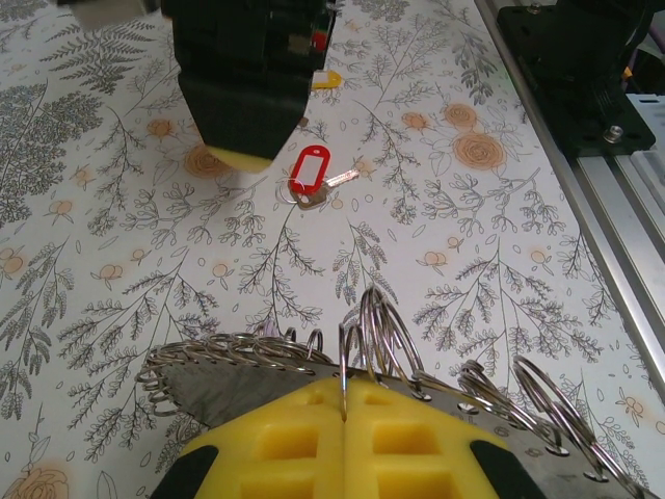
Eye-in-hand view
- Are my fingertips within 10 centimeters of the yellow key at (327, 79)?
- No.
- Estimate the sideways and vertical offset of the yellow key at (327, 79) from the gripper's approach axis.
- 1.0 centimeters left, 5.2 centimeters up.
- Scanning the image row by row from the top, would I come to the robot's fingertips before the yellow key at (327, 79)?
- No.
